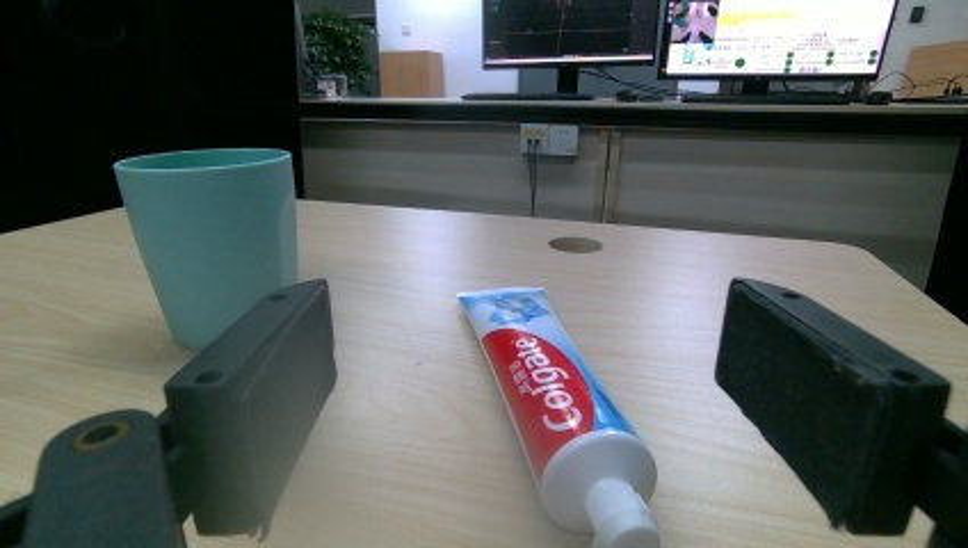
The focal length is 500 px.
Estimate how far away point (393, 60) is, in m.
2.798
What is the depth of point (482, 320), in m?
0.263
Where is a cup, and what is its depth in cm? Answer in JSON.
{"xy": [211, 199], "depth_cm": 23.7}
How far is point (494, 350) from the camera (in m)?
0.232
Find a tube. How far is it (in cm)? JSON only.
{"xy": [585, 450], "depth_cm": 14.9}
